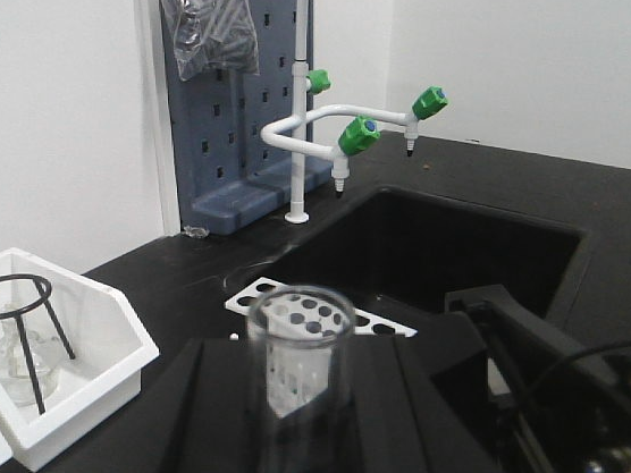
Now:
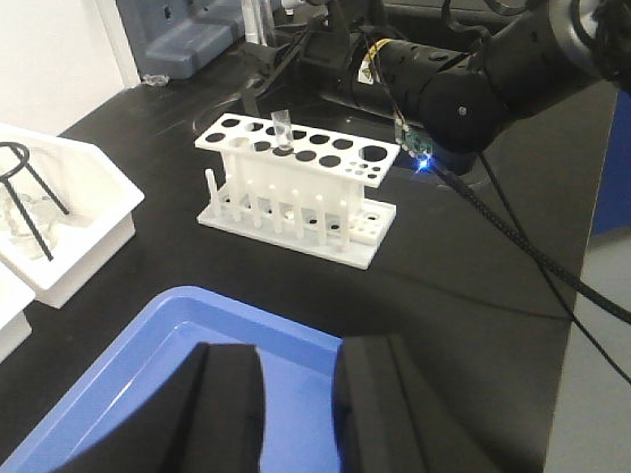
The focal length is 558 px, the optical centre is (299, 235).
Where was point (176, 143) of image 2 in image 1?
[203, 298]
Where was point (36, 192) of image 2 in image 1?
[47, 331]
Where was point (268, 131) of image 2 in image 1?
[303, 303]
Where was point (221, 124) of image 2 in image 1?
[256, 288]
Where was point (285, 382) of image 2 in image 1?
out of view
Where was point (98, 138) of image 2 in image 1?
[125, 282]
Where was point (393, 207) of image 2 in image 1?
hidden
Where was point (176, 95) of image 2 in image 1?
[212, 250]
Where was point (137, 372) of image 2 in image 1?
out of view
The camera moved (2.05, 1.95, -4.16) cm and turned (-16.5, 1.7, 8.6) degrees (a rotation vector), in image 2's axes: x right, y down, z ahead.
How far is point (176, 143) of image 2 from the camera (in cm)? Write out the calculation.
In image 1: (203, 298)
Lens distortion: small
Without the rotation = (203, 298) rotated by (16.5, -1.7, -8.6) degrees = (184, 152)
Parallax in y = 152 − 143 = 9 px, too small to triangulate
Depth ≈ 80.5 cm
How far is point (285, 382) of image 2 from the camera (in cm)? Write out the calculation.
In image 1: out of view, so can't triangulate
Depth ≈ 49.4 cm
